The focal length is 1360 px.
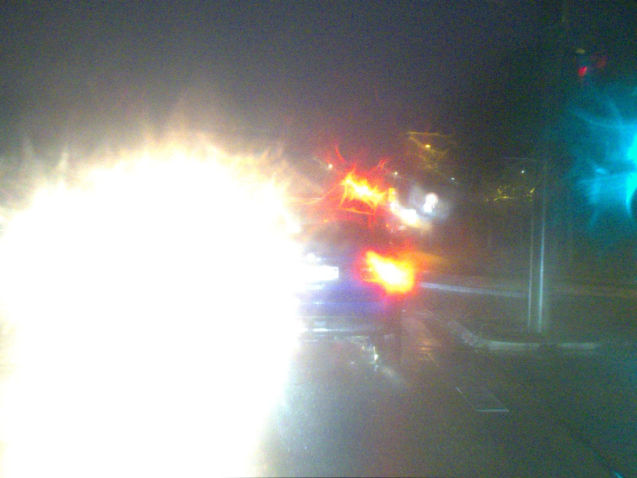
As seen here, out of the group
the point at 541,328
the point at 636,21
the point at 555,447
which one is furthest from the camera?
the point at 636,21

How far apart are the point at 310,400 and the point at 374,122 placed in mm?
2601

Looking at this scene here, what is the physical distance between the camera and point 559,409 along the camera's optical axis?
10873 millimetres

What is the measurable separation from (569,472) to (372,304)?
4384 millimetres

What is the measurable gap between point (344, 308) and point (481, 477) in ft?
14.4

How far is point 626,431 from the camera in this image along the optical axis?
9710 millimetres

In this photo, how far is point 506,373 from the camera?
1286 centimetres

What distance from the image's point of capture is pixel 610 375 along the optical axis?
12.9m

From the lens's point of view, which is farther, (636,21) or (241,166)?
(636,21)

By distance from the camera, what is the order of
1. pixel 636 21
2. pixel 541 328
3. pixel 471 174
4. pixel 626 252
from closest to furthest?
pixel 541 328
pixel 636 21
pixel 626 252
pixel 471 174

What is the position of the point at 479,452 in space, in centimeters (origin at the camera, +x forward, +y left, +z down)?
(875, -103, 136)

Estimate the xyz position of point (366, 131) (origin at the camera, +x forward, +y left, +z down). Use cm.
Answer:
(1239, -43, -97)

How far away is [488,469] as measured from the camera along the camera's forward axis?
8190 millimetres

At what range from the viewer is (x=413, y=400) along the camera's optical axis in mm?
12140

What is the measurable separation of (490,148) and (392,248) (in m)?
53.7

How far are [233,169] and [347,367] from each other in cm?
205

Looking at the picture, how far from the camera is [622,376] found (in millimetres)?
12892

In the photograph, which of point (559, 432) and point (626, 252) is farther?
point (626, 252)

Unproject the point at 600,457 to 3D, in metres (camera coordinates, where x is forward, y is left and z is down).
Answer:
(8.70, -1.80, 1.38)

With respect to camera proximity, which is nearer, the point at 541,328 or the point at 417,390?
the point at 417,390

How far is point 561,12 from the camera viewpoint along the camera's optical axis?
16509mm

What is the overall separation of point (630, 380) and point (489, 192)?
53.1m

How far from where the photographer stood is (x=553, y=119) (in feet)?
54.5
